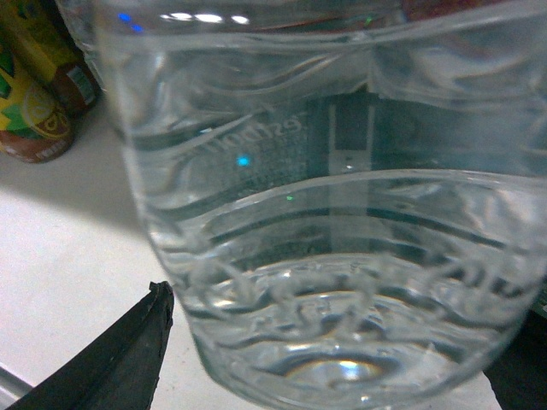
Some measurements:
> Give me the direct distance from the surface at (45,396) to the surface at (16,279).
23.3 cm
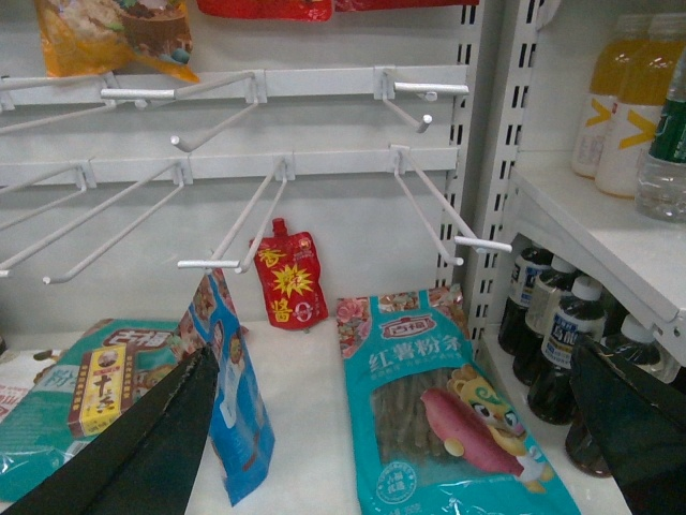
> Give me the direct distance from the surface at (505,173) to the pale back panel at (354,230).
22.9 cm
